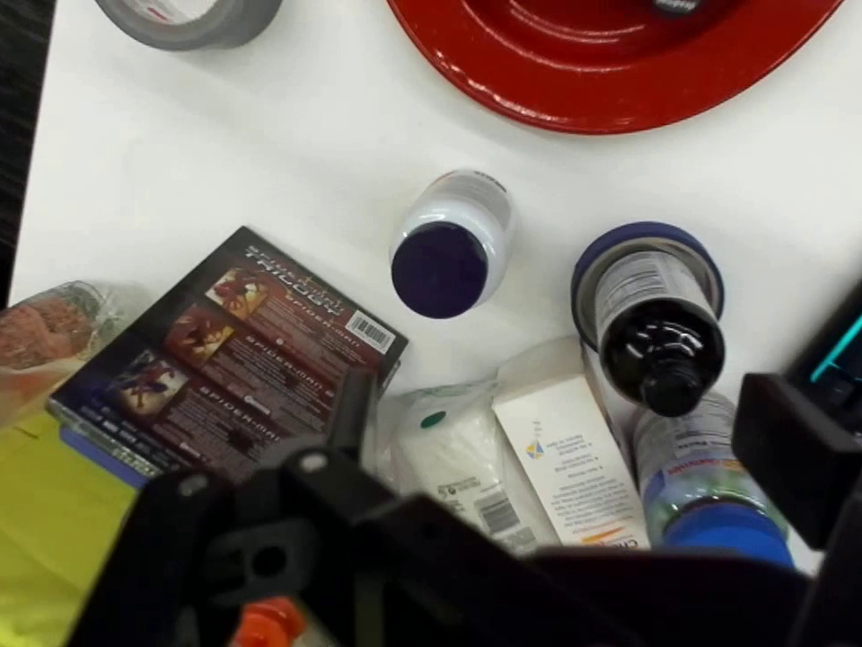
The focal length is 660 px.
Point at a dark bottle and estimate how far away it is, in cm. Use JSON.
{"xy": [657, 326], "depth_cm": 33.8}
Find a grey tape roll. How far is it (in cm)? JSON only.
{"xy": [226, 32], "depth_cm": 37.3}
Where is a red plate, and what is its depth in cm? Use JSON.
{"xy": [582, 66], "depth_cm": 38.2}
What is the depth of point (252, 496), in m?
0.111
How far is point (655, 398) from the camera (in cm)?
33.0
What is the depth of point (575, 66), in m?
0.383
